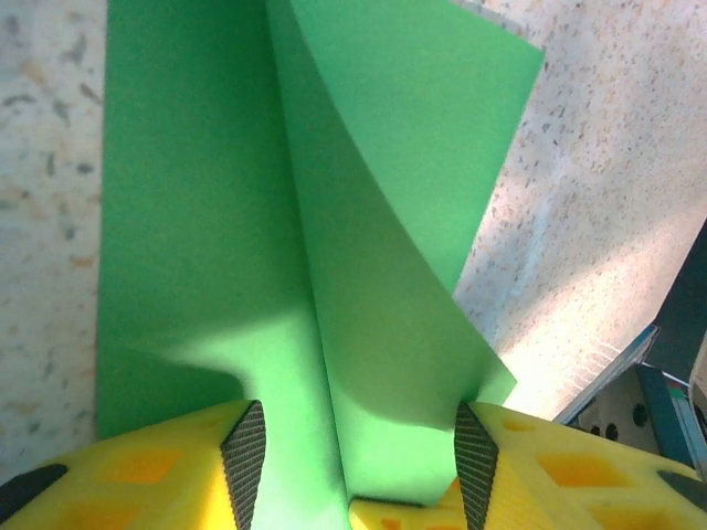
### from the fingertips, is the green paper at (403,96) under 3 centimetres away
No.

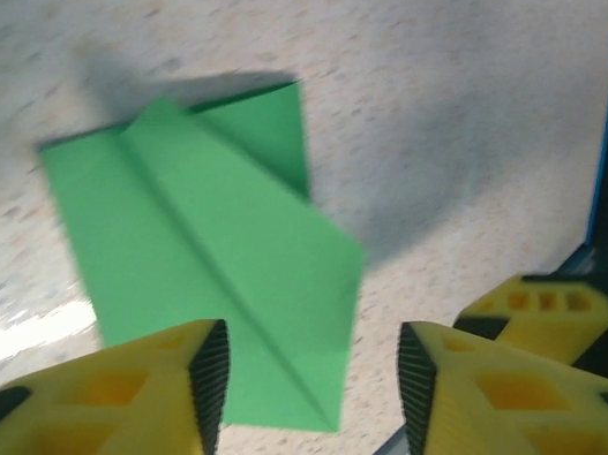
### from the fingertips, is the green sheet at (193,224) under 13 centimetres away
Yes.

